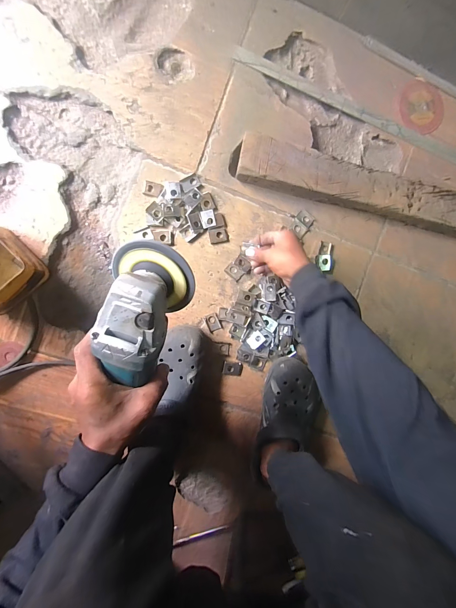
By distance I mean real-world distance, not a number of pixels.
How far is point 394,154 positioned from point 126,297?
65.7 centimetres

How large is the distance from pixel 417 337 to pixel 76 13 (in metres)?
0.934

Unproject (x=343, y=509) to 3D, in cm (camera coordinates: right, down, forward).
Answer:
(10.0, 17.8, 24.7)

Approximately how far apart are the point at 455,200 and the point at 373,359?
48.3 centimetres

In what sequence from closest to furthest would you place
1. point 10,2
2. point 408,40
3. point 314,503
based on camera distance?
point 314,503, point 10,2, point 408,40

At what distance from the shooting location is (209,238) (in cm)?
54.9

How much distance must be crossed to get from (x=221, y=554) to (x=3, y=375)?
565mm

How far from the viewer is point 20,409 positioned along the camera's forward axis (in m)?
0.521

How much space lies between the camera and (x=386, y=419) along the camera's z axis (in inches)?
12.07

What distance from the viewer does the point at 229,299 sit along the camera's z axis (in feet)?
1.850

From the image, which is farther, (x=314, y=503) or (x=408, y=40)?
(x=408, y=40)

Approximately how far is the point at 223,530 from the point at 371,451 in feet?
1.477

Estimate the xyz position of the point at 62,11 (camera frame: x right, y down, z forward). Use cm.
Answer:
(-28.9, -51.2, 49.8)

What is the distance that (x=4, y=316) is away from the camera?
49.8cm

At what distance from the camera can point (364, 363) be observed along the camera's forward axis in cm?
33.9

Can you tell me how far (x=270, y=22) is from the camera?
550mm

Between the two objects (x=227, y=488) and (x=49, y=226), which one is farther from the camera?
(x=227, y=488)

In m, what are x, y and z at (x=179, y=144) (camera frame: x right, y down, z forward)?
(-0.091, -0.300, 0.535)

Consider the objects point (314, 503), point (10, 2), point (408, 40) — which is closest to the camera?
point (314, 503)

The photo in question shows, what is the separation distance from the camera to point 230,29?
53.7cm

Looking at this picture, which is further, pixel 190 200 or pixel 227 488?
pixel 227 488

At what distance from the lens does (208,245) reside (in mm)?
551

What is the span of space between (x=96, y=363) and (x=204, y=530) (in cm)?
50.5
